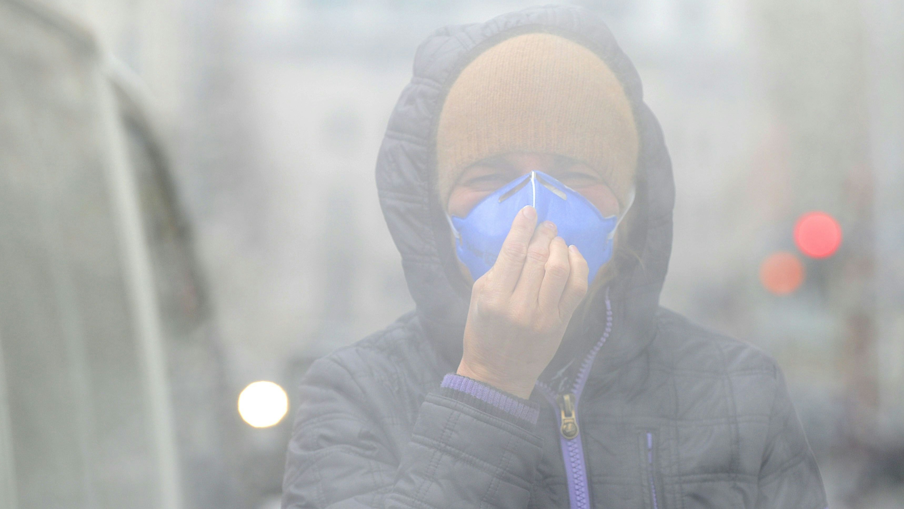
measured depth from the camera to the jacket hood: 116.2 centimetres
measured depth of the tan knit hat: 109.8 centimetres
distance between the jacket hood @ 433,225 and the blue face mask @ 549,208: 12.8 centimetres
